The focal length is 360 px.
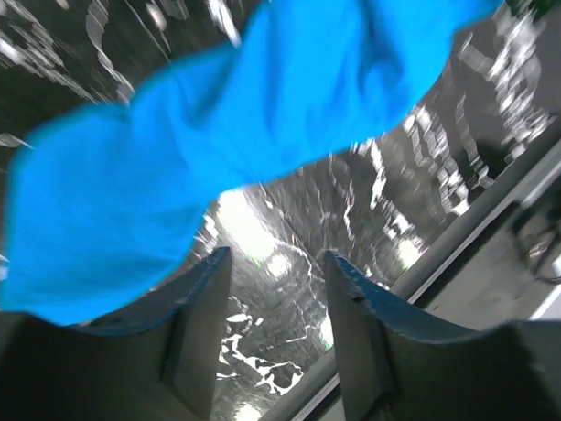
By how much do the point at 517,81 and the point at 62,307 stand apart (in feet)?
1.31

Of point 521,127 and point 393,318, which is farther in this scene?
point 521,127

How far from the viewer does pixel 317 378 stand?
28.5 cm

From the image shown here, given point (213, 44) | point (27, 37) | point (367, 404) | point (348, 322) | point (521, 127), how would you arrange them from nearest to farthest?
point (367, 404)
point (348, 322)
point (27, 37)
point (213, 44)
point (521, 127)

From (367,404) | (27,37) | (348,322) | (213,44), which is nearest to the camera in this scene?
(367,404)

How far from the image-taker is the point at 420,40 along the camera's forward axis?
0.728 ft

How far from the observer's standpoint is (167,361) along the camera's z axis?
0.236 ft

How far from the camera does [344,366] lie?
108 mm

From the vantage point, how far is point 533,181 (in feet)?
1.14

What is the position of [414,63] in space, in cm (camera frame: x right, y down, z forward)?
(8.3, -9.2, 22.2)

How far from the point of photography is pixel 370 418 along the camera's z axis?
0.257ft

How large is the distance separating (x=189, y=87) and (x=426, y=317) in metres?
0.16

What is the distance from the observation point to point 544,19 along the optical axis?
1.052 feet

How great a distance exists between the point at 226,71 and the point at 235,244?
0.11m

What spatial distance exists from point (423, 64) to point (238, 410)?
27.1 centimetres

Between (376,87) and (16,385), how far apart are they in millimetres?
240

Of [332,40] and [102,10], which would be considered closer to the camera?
[102,10]

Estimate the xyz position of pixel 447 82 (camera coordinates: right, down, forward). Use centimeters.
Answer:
(13.7, -10.4, 29.0)

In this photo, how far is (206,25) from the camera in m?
0.21

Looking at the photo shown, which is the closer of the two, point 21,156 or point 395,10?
point 21,156

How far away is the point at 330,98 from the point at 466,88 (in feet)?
0.47

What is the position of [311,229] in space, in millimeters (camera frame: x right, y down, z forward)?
(23, 14, 261)

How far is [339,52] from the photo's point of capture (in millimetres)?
227
